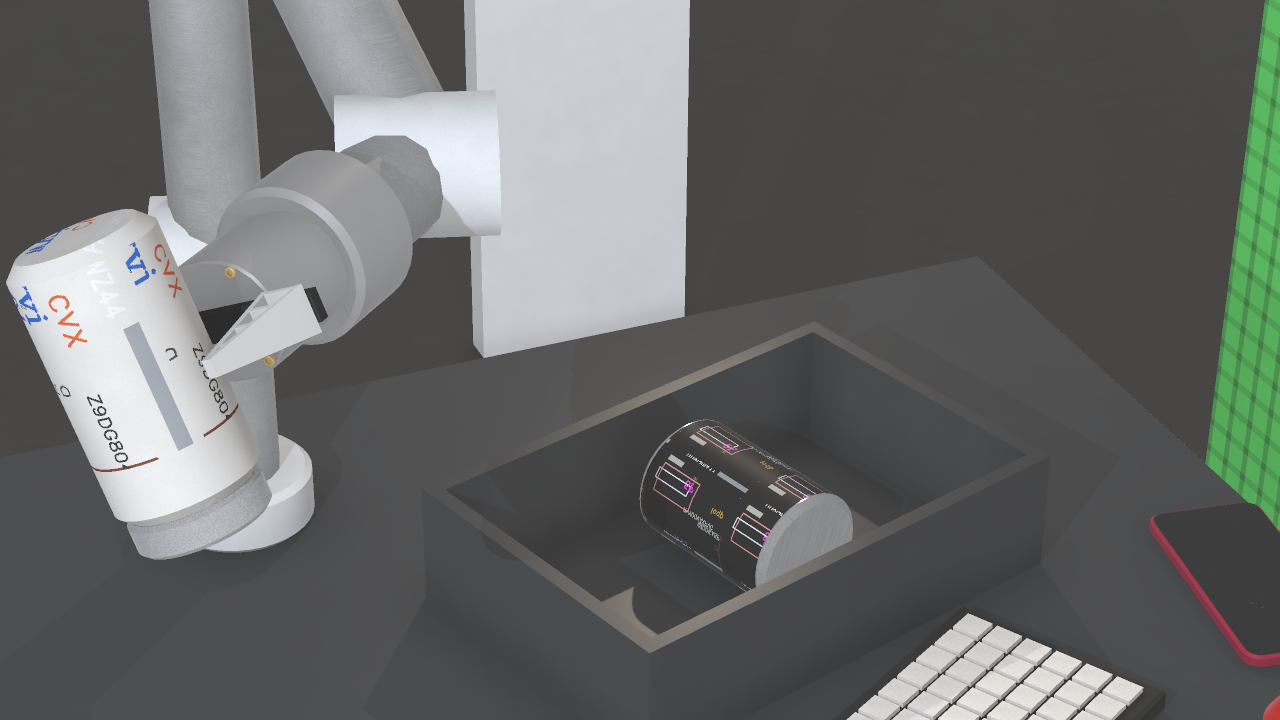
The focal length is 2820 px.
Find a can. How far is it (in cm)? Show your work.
Location: (738, 505)
Opposite edges: (655, 453), (813, 558)
Apparent span = √((813 − 655)² + (558 − 453)²) = 190 px
Actual span ≈ 11.4 cm
Distance from the camera = focal length × actual span / apparent span = 2820 × 11.4 / 190 = 169.2 cm
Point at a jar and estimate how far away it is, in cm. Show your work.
Location: (140, 383)
Opposite edges: (70, 227), (216, 543)
Apparent span = √((216 − 70)² + (543 − 227)²) = 348 px
Actual span ≈ 13.7 cm
Distance from the camera = focal length × actual span / apparent span = 2820 × 13.7 / 348 = 111.0 cm
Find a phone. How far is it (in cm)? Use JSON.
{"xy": [1230, 572], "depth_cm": 163.4}
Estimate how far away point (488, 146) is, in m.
1.274
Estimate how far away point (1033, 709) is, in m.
1.510
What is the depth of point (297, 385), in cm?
355.2
